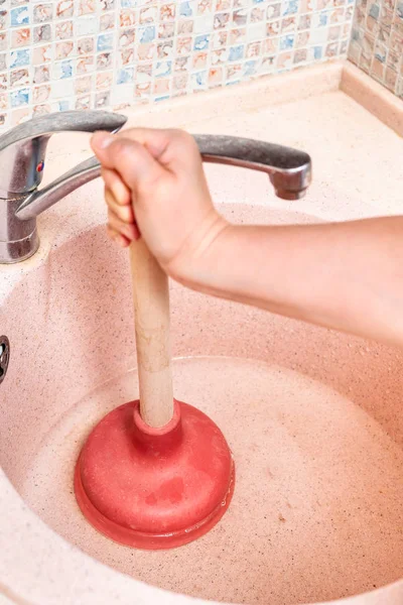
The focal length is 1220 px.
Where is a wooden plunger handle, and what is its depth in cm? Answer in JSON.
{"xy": [152, 335], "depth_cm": 93.4}
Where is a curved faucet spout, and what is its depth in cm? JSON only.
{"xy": [211, 150], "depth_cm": 84.9}
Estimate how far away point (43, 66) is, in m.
1.160
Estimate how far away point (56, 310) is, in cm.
111.9
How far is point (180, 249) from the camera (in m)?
0.804
